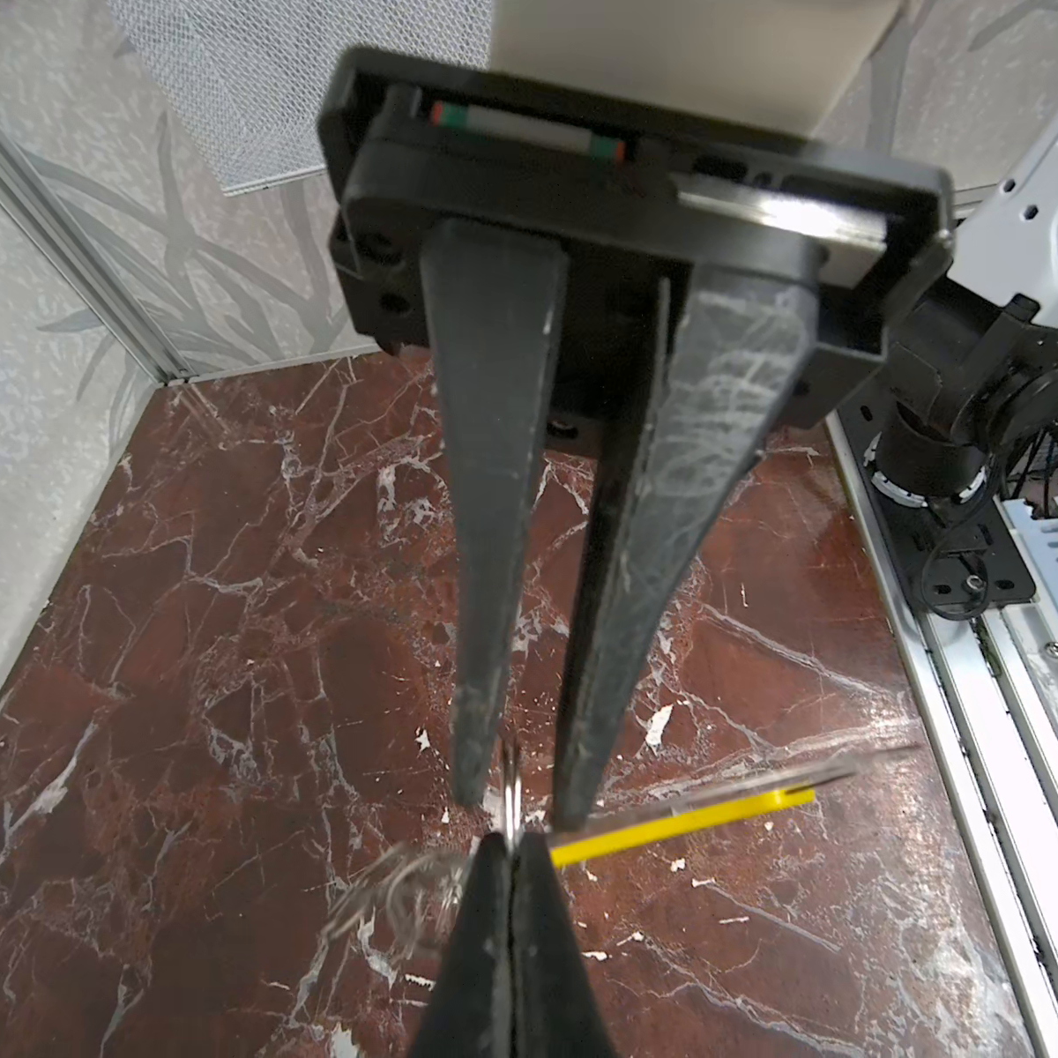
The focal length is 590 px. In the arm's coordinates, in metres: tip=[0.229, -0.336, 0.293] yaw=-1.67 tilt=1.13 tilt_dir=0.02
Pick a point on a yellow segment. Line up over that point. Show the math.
Yellow segment: pixel (780, 799)
Where the gripper would land: (642, 969)
Offset right in the picture: about 0.087 m
Offset up in the picture: about 0.071 m
Picture right, in the arm's axes = (cos(yaw), sin(yaw)) = (cos(-1.67), sin(-1.67)) = (-0.099, -0.995)
Picture up, in the arm's axes = (-sin(yaw), cos(yaw)) = (0.995, -0.099)
Move = offset right * picture right + offset up * picture up = 0.087 * (-0.099, -0.995) + 0.071 * (0.995, -0.099) = (0.062, -0.094) m
Goal = tip + move = (0.229, -0.336) + (0.062, -0.094) = (0.291, -0.430) m
Length of the move = sqrt(0.062^2 + (-0.094)^2) = 0.113 m
Lined up before the move (within 0.02 m)? 0.113 >= 0.02, so no
